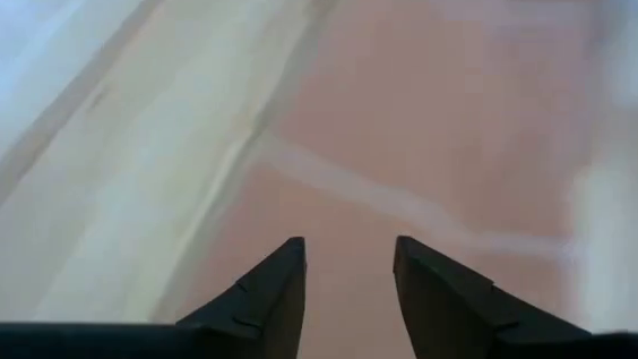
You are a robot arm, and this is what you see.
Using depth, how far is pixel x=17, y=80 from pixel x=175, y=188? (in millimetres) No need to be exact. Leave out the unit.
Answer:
120
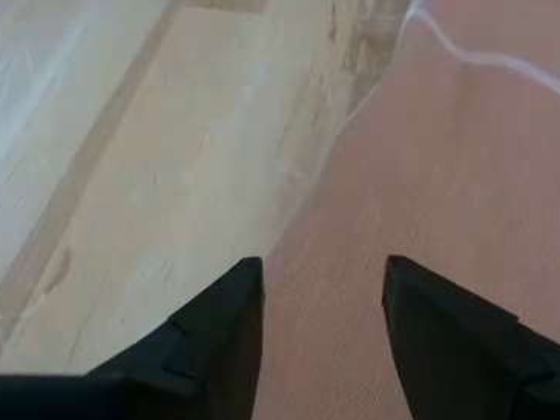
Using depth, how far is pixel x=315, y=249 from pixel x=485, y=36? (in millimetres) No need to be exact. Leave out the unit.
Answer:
138
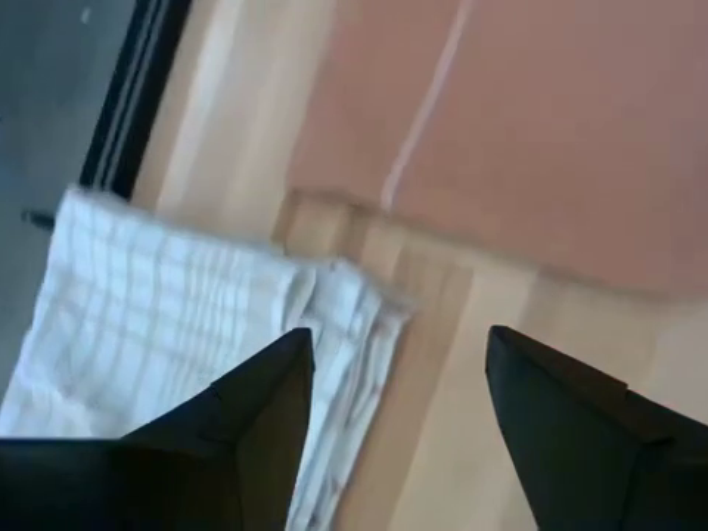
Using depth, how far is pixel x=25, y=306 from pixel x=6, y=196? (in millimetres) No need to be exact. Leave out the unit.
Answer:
459
